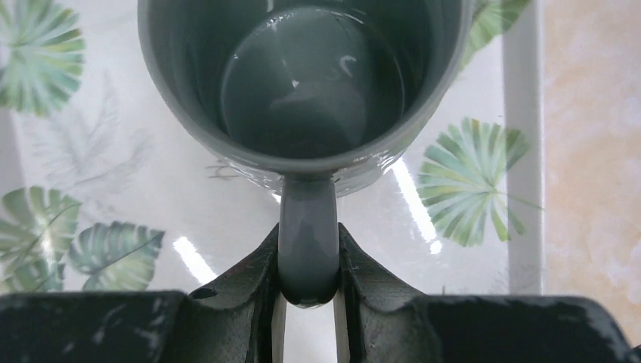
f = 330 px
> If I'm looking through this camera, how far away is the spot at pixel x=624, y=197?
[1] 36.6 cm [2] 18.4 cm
2
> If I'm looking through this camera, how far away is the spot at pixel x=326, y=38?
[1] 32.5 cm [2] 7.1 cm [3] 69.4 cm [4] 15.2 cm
4
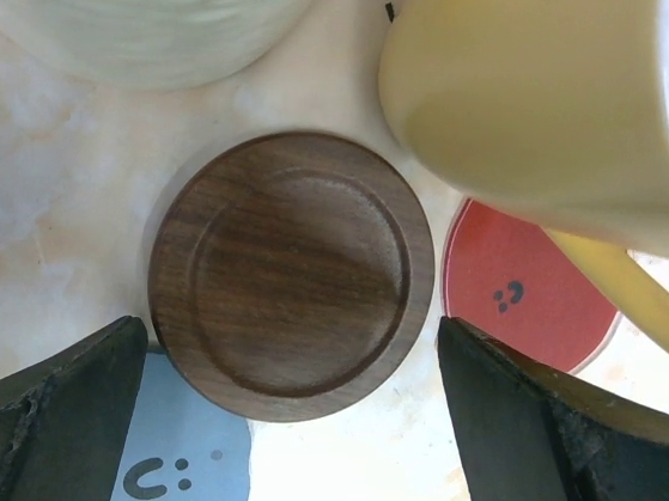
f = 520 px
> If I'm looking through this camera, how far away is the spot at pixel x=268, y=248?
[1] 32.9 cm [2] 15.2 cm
2
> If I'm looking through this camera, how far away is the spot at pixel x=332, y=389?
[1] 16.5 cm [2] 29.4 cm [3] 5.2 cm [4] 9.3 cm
1
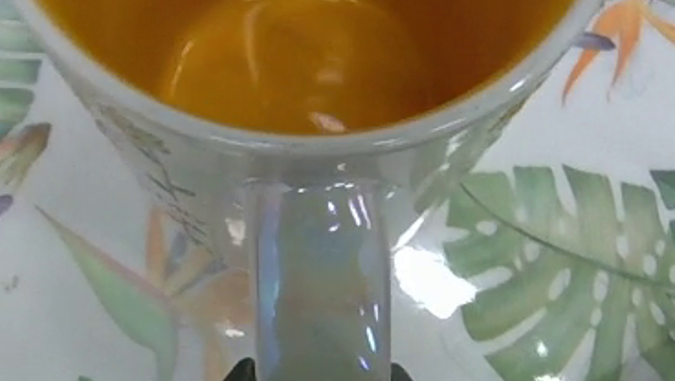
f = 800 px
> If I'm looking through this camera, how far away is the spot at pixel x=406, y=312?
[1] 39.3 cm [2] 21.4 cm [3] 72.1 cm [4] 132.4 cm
2
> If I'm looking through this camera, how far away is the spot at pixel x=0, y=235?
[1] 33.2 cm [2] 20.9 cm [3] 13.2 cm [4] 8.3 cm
2
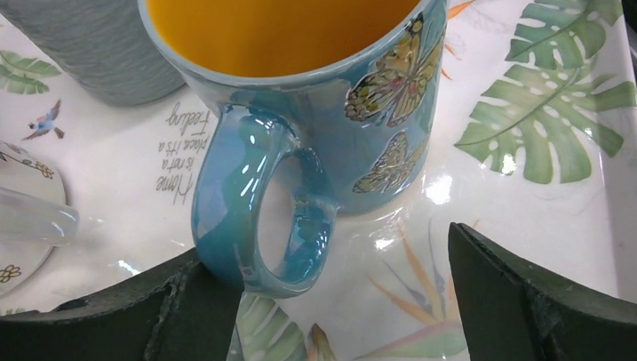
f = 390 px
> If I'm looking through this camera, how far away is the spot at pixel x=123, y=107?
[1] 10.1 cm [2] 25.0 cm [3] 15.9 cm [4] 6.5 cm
2
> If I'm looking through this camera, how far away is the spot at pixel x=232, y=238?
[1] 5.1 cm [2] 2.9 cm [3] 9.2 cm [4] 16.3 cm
3
